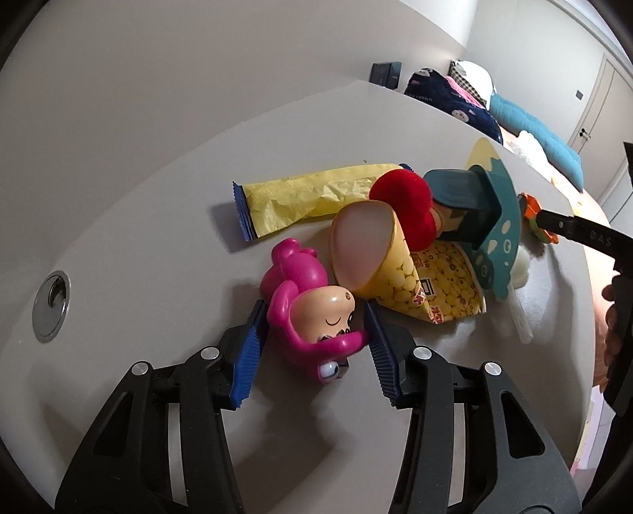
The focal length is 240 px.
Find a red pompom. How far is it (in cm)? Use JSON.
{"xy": [400, 198], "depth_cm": 11.3}
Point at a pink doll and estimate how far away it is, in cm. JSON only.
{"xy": [313, 312], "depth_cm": 9.3}
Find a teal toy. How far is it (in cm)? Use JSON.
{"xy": [487, 206], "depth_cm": 11.5}
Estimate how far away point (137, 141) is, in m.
0.151
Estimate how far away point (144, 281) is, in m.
0.126
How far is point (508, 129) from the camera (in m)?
1.199
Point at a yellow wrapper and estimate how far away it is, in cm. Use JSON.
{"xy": [301, 198], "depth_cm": 15.1}
